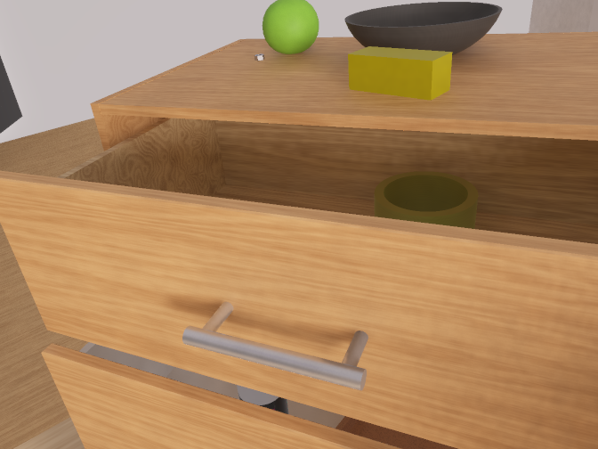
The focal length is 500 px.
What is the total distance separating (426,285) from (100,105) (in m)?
0.339

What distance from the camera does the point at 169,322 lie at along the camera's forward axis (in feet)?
1.131

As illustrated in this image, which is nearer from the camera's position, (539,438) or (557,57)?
(539,438)

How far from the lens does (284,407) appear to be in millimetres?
454

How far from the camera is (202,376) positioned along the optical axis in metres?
0.566

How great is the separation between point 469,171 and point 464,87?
0.445 ft

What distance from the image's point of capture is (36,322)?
2.081 metres

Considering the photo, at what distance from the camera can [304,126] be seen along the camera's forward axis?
55.4cm

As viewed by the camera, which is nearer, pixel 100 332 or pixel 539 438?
pixel 539 438

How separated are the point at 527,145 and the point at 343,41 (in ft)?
0.807

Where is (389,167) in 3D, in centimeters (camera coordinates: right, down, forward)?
(9.6, -6.1, 54.0)

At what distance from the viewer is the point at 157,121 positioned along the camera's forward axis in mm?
521

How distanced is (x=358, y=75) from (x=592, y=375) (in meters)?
0.267

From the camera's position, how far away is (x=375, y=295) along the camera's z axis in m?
0.263

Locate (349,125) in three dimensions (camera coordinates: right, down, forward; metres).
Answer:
(0.036, -0.071, 0.362)

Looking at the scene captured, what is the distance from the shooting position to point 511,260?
0.732ft

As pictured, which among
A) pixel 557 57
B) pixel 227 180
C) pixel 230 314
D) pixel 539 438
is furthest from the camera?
pixel 227 180

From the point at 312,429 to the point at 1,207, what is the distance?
26.8 centimetres

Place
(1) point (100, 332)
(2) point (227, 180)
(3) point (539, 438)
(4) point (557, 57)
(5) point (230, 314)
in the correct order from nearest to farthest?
(3) point (539, 438), (5) point (230, 314), (1) point (100, 332), (4) point (557, 57), (2) point (227, 180)

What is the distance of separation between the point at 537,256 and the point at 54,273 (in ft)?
1.065

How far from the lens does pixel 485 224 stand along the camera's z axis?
50.4cm

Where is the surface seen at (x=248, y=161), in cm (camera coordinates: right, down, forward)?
(-6.1, -7.6, 60.8)
